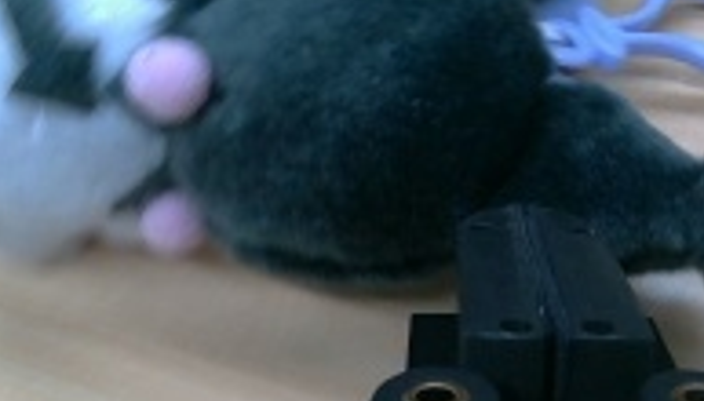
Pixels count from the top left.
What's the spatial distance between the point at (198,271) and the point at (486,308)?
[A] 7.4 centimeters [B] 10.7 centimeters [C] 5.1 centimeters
[A] 7.4 centimeters
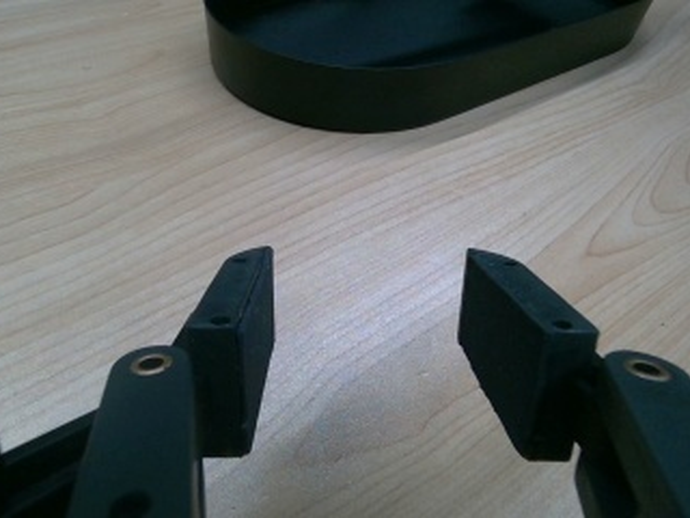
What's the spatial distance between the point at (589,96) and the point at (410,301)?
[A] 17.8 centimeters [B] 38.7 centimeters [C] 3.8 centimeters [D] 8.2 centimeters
[A] 17.8 centimeters
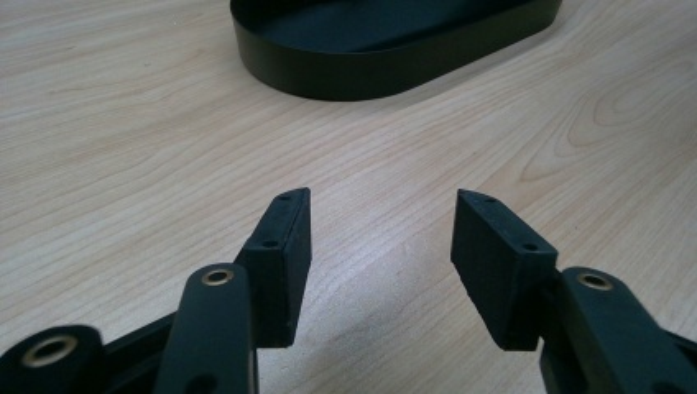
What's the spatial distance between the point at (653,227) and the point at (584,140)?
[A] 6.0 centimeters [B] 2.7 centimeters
[A] 6.0 centimeters
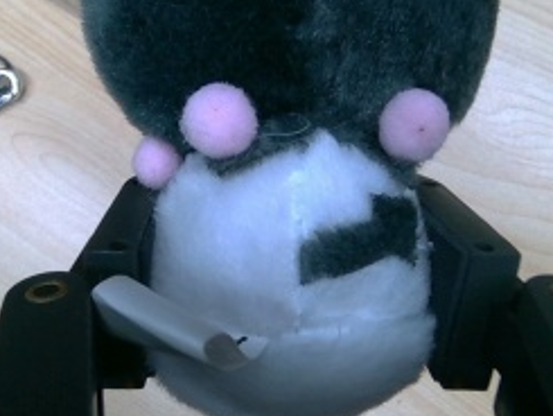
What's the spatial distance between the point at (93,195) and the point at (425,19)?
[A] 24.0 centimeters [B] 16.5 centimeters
[A] 24.0 centimeters
